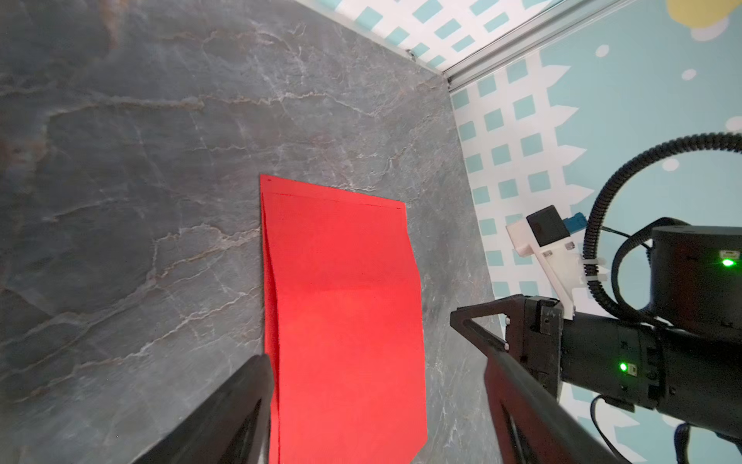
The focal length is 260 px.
[request] Would you say the red paper at (344,313) is left or right of the gripper?
[reply] left
[request] Quick check: fingertips to the red paper at (344,313), along the approach axis, how far?
[reply] about 8.2 cm
